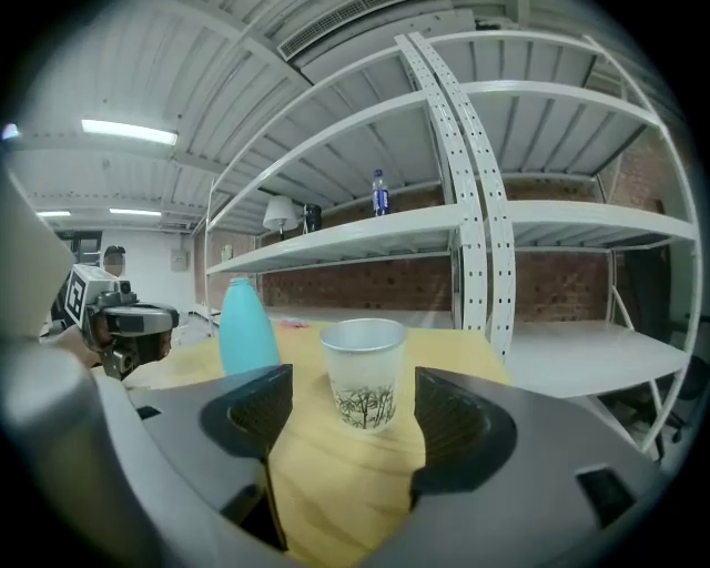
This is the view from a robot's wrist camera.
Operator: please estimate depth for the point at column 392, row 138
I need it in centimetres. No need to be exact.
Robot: 54 cm.
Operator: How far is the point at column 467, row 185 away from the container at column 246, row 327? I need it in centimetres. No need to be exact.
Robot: 49 cm.
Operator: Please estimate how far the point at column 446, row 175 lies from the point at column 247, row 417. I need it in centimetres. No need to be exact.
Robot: 96 cm.
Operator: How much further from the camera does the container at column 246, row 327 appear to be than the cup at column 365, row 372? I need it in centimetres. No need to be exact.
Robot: 8 cm.
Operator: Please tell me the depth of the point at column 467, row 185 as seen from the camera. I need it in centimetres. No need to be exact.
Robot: 30 cm.
